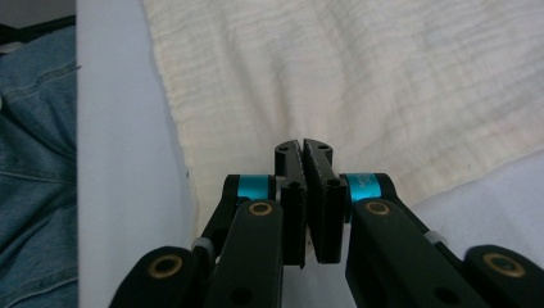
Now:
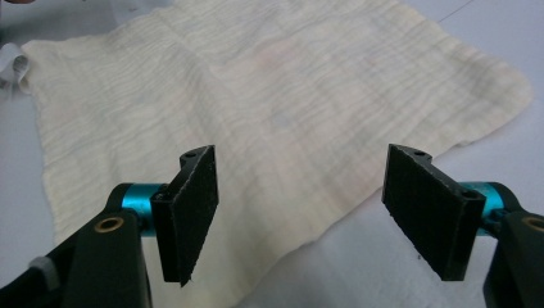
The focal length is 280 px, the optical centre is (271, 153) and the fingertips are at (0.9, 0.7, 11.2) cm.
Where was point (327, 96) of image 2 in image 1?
[501, 21]
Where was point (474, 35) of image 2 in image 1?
out of view
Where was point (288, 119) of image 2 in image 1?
[446, 38]
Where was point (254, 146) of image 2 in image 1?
[403, 62]
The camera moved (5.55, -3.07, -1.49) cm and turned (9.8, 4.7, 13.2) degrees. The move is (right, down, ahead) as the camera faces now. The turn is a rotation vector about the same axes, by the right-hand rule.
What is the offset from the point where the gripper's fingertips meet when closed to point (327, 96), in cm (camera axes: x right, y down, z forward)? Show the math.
In image 1: (501, 21)
Lens distortion: small
Corrected for the turn = (501, 21) rotated by (-9.8, -4.7, -13.2) degrees = (425, 41)
Shift in x = 425 - 327 = 98 px
Pixels from centre = 425 - 271 = 154 px
Depth = (focal length * move right - pixels from centre * move ahead) / shift = (280 * 5.55 - 154 * (-1.49)) / 98 = (1554 - (-229.46)) / 98 = 1783.46 / 98 = 18.2 cm
Right of the camera = (x - centre x) * depth / focal length = (327 - 271) * 18.2 / 280 = 3.6 cm
Down from the camera = (y - centre y) * depth / focal length = (96 - 153) * 18.2 / 280 = -3.7 cm
Offset = (right, down, depth) - fingertips = (3.6, -3.7, 18.2) - (0.9, 0.7, 11.2) = (2.7, -4.4, 7.0) cm
Between the fingers? no
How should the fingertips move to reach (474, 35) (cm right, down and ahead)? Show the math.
In image 1: out of view, so can't triangulate
Estimated depth: about 19.5 cm
Right of the camera: about 14.3 cm
Down from the camera: about -8.3 cm
Offset = (right, down, depth) - fingertips = (14.3, -8.3, 19.5) - (0.9, 0.7, 11.2) = (13.4, -9.0, 8.3) cm
Between the fingers? no
